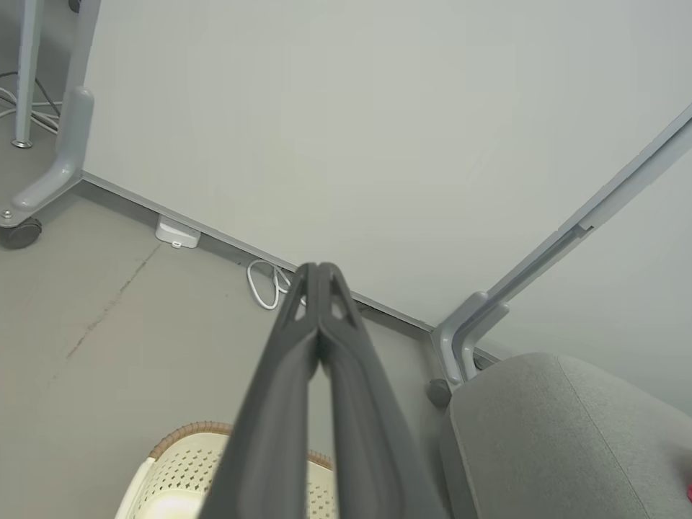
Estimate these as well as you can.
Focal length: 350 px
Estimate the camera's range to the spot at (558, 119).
64.9cm or so.
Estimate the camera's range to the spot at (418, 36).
56.2cm or so.
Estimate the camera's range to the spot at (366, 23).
54.8cm or so.
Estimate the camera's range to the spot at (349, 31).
55.4cm or so.
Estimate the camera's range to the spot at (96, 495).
41.2cm or so.
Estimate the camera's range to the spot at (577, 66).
59.6cm or so.
